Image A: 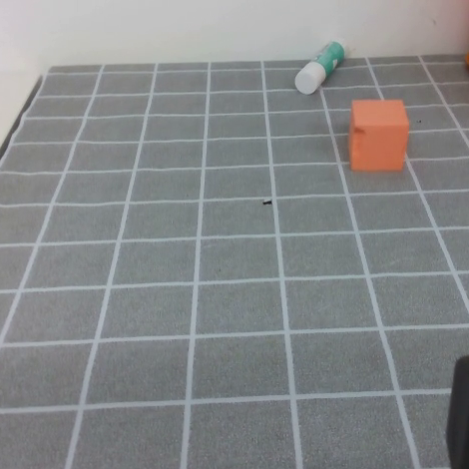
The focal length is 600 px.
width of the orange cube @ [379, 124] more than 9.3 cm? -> no
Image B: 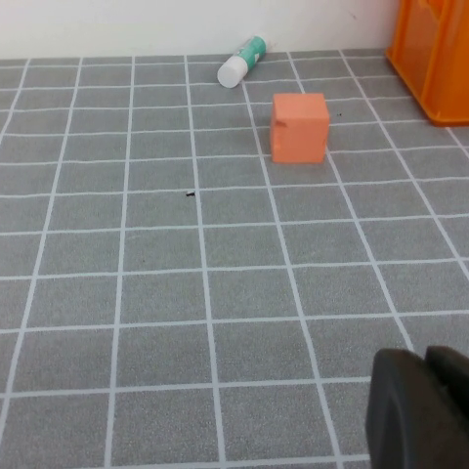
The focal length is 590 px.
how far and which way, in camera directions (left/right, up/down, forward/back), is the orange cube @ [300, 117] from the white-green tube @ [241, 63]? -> right 2.9 cm, down 7.5 cm and back 12.1 cm
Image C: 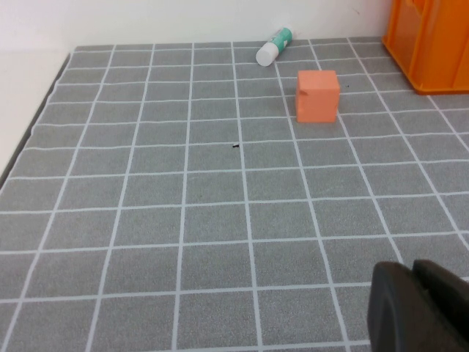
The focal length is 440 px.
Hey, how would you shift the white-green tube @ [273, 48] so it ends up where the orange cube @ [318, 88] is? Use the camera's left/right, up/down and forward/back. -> right 3.1 cm, down 7.3 cm and back 12.0 cm
